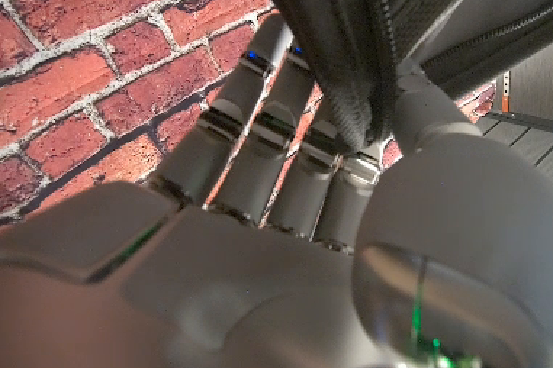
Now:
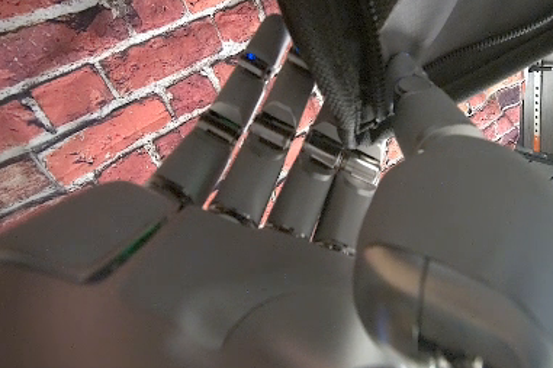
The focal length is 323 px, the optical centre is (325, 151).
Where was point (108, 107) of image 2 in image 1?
[29, 62]
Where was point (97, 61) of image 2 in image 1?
[7, 1]
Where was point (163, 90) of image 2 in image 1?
[101, 41]
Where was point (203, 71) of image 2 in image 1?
[152, 18]
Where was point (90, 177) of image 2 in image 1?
[15, 149]
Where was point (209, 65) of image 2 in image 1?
[158, 11]
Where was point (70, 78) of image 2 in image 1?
out of view
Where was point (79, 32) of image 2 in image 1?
out of view
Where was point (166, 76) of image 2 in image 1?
[103, 23]
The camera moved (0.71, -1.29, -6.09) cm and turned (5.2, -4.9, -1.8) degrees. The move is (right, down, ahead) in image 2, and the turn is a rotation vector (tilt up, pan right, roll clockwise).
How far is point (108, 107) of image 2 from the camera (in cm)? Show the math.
Match in image 1: (29, 62)
Lens distortion: small, but non-square pixels can throw off triangulation
Depth by eye ≈ 50.5 cm
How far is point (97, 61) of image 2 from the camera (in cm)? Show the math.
Match in image 1: (7, 1)
Lens distortion: small, but non-square pixels can throw off triangulation
Depth by eye ≈ 48.6 cm
